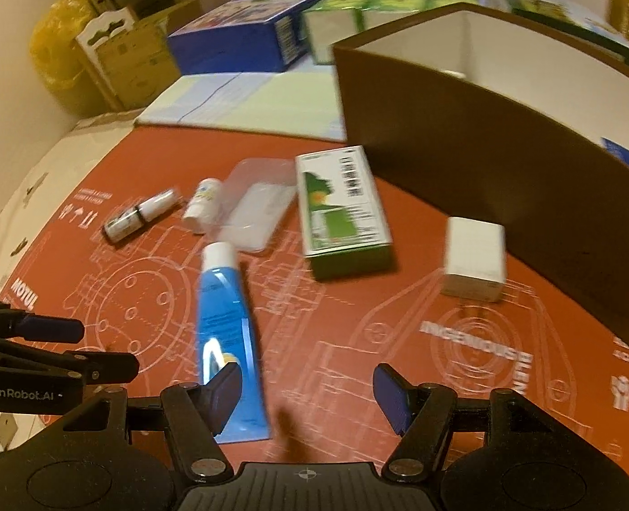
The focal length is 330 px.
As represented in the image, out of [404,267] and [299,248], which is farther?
[299,248]

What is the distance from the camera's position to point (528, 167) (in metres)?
0.169

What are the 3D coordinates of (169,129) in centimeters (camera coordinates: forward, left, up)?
(43.1, 20.5, 18.6)

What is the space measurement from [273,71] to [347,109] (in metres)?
0.276

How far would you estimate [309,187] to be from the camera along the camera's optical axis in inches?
10.19

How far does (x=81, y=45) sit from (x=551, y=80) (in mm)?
1546

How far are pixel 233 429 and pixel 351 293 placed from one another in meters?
0.120

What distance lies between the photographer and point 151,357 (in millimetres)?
225

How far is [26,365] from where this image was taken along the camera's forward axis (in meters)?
0.098

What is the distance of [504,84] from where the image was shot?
34.1cm

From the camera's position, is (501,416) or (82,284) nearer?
(501,416)

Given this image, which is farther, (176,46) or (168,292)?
(176,46)

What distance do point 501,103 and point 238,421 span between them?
24.4 cm

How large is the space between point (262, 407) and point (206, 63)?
0.548 meters

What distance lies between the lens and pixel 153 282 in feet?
0.878

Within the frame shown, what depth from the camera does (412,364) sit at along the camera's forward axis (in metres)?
0.195

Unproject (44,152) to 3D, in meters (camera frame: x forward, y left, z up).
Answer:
(1.220, 1.320, 0.554)

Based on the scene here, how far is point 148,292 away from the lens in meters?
0.262

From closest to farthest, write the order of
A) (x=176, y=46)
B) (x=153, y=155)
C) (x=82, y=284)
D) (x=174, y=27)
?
(x=82, y=284) < (x=153, y=155) < (x=176, y=46) < (x=174, y=27)

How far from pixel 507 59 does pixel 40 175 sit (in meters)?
1.646

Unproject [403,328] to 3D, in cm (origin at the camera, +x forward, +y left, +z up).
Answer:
(21.0, -5.8, -4.6)

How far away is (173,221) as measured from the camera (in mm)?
309

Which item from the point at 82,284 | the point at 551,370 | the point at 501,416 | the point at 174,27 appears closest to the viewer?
the point at 501,416
